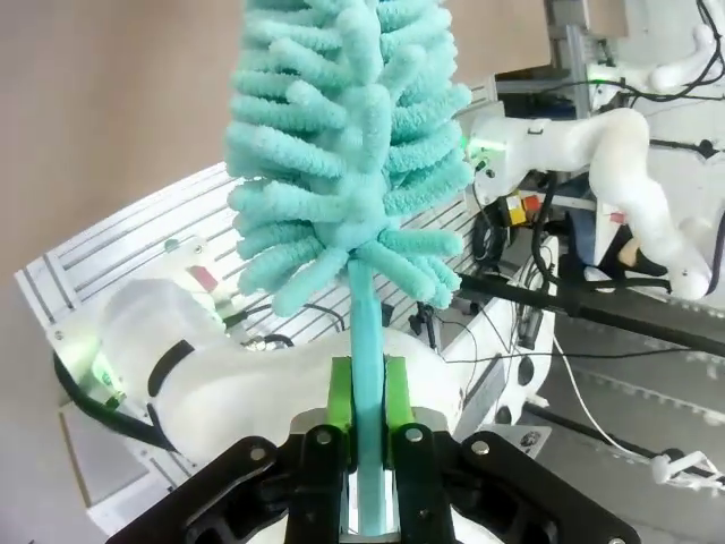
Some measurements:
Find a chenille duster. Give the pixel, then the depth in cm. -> x=341, y=149, 10 centimetres
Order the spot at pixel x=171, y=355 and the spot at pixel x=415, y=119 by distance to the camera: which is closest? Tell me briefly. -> The spot at pixel x=415, y=119 sits closer.
